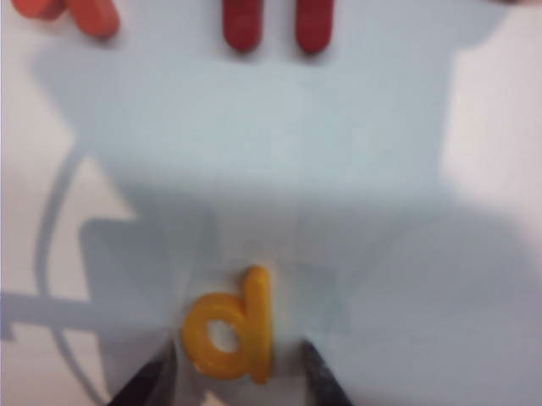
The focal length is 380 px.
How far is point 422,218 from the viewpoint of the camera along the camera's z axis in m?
0.09

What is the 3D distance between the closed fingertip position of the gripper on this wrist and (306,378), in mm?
18

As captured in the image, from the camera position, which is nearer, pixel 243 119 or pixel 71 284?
pixel 243 119

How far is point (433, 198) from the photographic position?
0.273 ft

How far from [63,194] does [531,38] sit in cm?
10.7

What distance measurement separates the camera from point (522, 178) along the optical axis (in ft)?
0.26

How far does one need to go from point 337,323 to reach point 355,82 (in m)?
0.06

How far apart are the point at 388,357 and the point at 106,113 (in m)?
0.09

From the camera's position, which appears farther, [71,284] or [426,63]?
[71,284]

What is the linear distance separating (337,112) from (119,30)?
0.05 metres

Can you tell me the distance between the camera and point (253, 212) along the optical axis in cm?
9.0

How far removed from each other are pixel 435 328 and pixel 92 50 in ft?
0.33

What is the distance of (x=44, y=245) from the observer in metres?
0.10

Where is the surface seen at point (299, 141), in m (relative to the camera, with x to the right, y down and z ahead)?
(0.005, -0.013, 0.083)

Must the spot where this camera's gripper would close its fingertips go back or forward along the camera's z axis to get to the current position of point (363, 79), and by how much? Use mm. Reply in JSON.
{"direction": "back", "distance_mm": 19}

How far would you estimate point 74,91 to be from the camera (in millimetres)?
86

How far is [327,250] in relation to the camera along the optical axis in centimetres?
9.1

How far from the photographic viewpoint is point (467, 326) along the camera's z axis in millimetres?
93

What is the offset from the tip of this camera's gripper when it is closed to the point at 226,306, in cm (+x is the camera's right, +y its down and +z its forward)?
(-0.4, -1.1, 0.1)

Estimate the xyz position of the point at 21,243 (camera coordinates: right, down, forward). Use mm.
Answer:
(-68, 11, 103)

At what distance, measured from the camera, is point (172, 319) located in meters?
0.10

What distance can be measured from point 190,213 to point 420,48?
0.200 feet

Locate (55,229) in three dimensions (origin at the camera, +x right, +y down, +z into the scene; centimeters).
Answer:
(-5.7, 0.7, 10.0)

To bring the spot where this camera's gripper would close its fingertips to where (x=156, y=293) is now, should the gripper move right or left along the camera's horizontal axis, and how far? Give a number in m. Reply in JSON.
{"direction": "left", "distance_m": 0.023}
